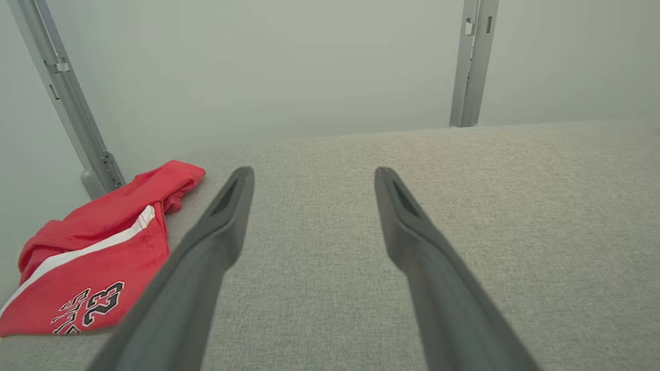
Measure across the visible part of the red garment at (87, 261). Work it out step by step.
Actual size ≈ 19.8 cm
Opposite edges: (36, 333), (155, 169)
Size in the image = sqrt((155 - 36)^2 + (333 - 169)^2) = 203 px
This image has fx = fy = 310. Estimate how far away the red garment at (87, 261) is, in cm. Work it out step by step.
Distance = focal length * actual size / size in the image = 310 * 19.8 / 203 = 30.2 cm
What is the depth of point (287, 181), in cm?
38.6
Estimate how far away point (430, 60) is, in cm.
72.2
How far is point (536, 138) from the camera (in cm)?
42.3
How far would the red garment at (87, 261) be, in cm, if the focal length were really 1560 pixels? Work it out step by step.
Distance = focal length * actual size / size in the image = 1560 * 19.8 / 203 = 152.2 cm
